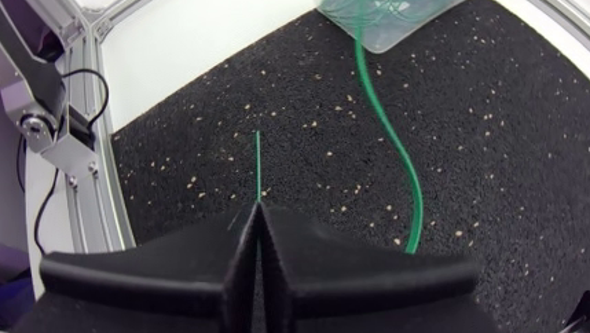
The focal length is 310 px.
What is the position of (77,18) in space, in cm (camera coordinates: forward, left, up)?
(49.6, 46.4, 30.7)

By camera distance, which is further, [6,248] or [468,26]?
[6,248]

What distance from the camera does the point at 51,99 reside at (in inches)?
10.50

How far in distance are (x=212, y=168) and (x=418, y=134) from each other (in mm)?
223

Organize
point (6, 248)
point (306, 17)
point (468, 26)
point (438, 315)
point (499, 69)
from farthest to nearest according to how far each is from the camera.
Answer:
point (6, 248) → point (306, 17) → point (468, 26) → point (499, 69) → point (438, 315)

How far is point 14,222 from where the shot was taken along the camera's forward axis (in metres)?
0.968

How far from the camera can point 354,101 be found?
0.335 m

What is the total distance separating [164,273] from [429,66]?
0.367m

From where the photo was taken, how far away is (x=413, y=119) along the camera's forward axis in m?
0.311

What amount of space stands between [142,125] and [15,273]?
57.03 inches

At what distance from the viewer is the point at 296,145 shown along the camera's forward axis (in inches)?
12.91

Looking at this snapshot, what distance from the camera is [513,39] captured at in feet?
1.053

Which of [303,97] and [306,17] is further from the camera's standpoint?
[306,17]

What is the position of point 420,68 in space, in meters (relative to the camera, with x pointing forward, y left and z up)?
(0.335, -0.150, 0.111)

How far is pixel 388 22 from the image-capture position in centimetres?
31.9

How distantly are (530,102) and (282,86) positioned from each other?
0.305 m

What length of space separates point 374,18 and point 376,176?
0.168m

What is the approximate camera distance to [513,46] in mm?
317

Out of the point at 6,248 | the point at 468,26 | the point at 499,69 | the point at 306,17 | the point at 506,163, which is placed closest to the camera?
the point at 506,163

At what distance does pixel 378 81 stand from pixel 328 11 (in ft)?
0.421

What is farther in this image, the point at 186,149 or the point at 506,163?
the point at 186,149

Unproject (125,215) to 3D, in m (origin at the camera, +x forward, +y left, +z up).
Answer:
(0.331, 0.198, -0.064)

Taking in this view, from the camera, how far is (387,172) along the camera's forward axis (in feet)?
0.966
